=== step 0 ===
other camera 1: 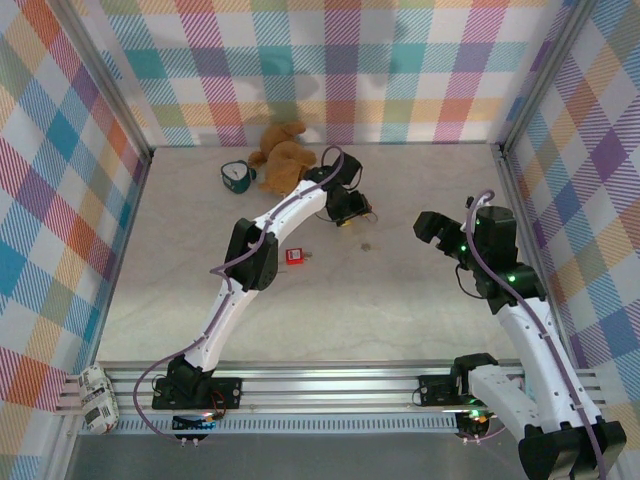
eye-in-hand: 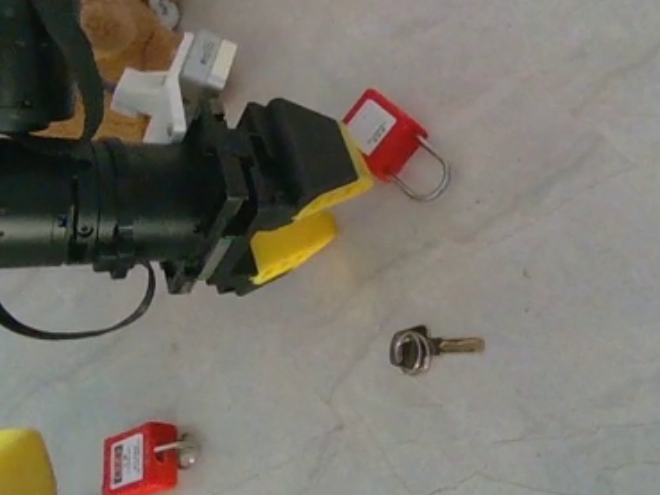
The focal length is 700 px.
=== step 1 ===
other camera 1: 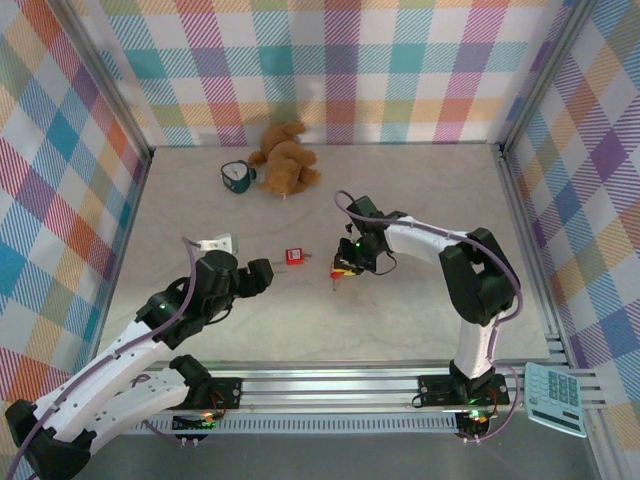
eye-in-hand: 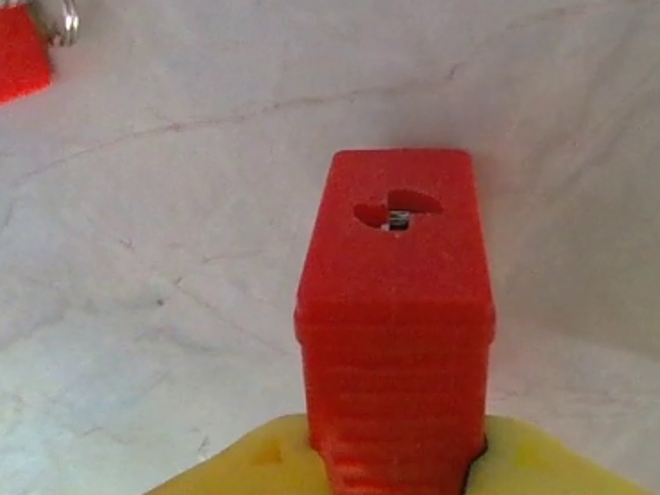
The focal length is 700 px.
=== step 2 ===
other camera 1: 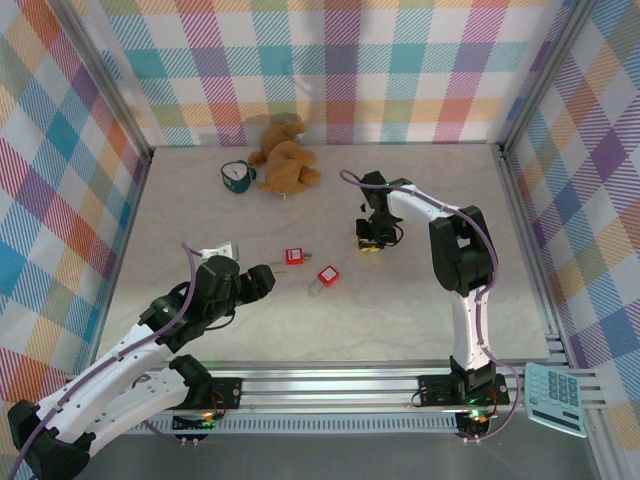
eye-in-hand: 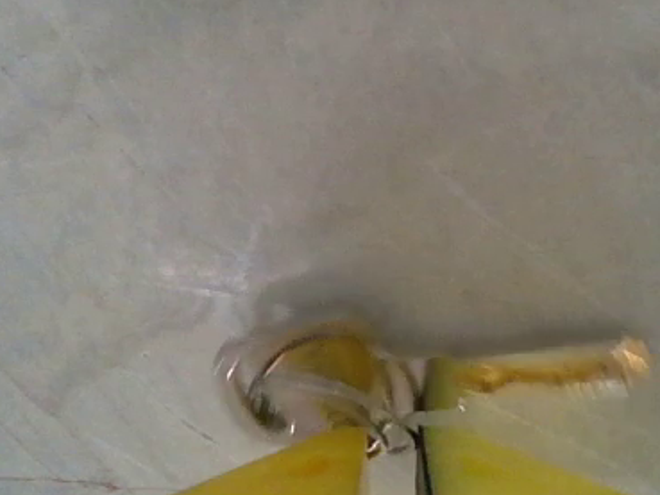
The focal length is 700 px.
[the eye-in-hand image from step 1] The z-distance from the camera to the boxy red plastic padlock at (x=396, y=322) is 7 centimeters.
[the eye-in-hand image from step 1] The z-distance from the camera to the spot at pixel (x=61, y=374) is 21 centimeters.
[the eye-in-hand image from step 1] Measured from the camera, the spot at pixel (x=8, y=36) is 14 centimeters away.
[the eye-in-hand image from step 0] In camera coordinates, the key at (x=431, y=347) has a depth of 36 centimeters.
